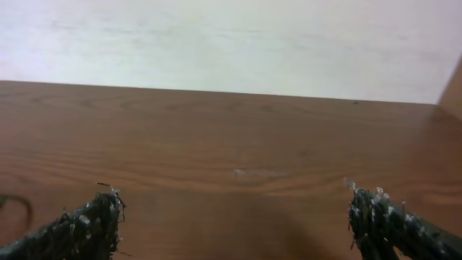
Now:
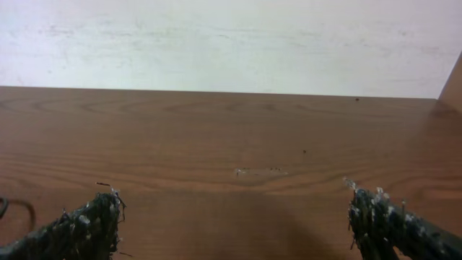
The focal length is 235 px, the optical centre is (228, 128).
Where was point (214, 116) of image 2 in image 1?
[214, 116]
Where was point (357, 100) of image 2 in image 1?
[356, 103]
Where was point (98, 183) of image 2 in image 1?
[98, 183]
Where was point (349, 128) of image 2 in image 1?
[348, 131]
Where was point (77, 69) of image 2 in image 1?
[77, 66]
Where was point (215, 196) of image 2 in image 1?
[214, 196]
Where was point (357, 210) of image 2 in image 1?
on the gripper
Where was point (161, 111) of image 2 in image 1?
[160, 110]
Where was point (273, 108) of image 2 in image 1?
[272, 109]
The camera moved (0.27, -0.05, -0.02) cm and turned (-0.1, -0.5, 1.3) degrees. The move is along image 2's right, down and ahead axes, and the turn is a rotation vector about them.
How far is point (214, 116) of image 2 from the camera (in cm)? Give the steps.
In image 1: (214, 116)
Lens distortion: small
With the camera's turn undone = (214, 116) rotated by (0.1, 0.5, -1.3) degrees = (216, 116)
Shift in x = 216 − 214 = 2 px, too small to triangulate
Depth ≈ 50.9 cm
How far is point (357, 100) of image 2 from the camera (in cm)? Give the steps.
In image 1: (356, 103)
Lens distortion: small
With the camera's turn undone = (356, 103) rotated by (0.1, 0.5, -1.3) degrees = (358, 100)
Shift in x = 358 − 357 = 1 px, too small to triangulate
Depth ≈ 60.4 cm
